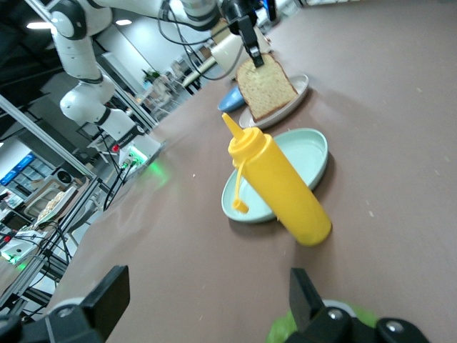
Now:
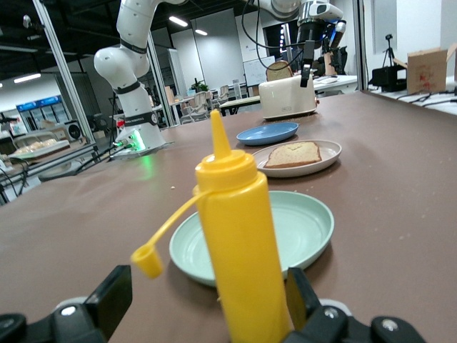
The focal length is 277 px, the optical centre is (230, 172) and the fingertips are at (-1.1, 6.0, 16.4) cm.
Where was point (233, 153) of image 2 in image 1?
[247, 131]
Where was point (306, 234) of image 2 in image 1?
[311, 155]
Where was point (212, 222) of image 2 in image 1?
[255, 177]
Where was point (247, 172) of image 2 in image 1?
[261, 137]
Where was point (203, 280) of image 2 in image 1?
[260, 218]
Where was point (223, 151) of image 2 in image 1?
[237, 132]
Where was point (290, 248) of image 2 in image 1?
[306, 170]
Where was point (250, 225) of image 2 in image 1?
[277, 165]
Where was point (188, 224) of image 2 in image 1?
[227, 191]
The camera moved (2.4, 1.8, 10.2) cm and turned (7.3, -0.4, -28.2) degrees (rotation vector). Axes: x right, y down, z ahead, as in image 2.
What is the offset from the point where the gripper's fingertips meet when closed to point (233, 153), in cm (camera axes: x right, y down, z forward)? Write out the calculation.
Match in image 1: (247, 131)
Lens distortion: small
With the camera's turn undone = (247, 131) rotated by (-7.3, 0.4, 28.2) degrees = (257, 178)
Parallax in y = 178 − 153 = 25 px
Pixels from centre = 178 − 172 = 6 px
Depth = (focal length × move down − pixels from centre × move ahead) / parallax = (277 × 1.8 − 6 × 10.2) / 25 = (498.6 − 61.2) / 25 = 437.4 / 25 = 17.5 cm
Right of the camera = (x − centre x) × depth / focal length = (233 − 230) × 17.5 / 277 = 0.2 cm
Down from the camera = (y − centre y) × depth / focal length = (153 − 172) × 17.5 / 277 = -1.2 cm
From the fingertips = (right, down, depth) − fingertips = (0.2, -1.2, 17.5) − (-1.1, 6.0, 16.4) = (1.3, -7.2, 1.1) cm
If I closed now, would that point be between the fingertips? no
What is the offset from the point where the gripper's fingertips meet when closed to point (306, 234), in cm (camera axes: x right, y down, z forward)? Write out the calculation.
Match in image 1: (311, 155)
Lens distortion: small
With the camera's turn undone = (311, 155) rotated by (-7.3, 0.4, 28.2) degrees = (304, 230)
Parallax in y = 230 − 234 = -4 px, too small to triangulate
Estimated depth ≈ 33.0 cm
Right of the camera = (x − centre x) × depth / focal length = (306 − 230) × 33.0 / 277 = 9.1 cm
Down from the camera = (y − centre y) × depth / focal length = (234 − 172) × 33.0 / 277 = 7.4 cm
From the fingertips = (right, down, depth) − fingertips = (9.1, 7.4, 33.0) − (-1.1, 6.0, 16.4) = (10.2, 1.4, 16.6) cm
If I closed now, would that point be between the fingertips? no
